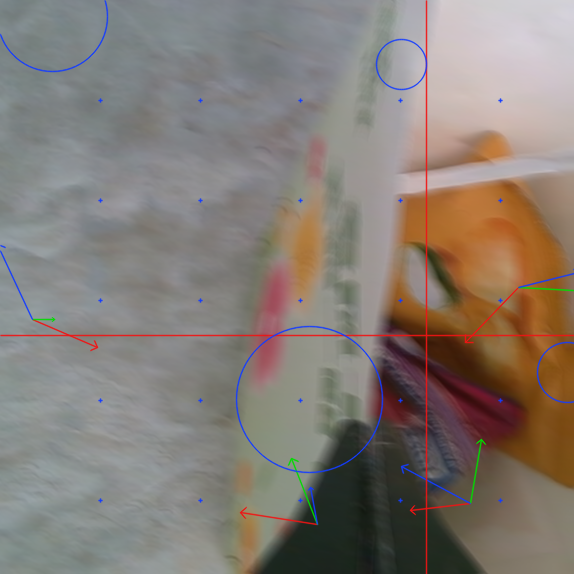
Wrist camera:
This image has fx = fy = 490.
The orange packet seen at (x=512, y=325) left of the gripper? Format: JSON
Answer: {"estimate": false}
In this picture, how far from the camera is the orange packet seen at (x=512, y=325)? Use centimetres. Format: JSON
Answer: {"estimate_cm": 22.6}
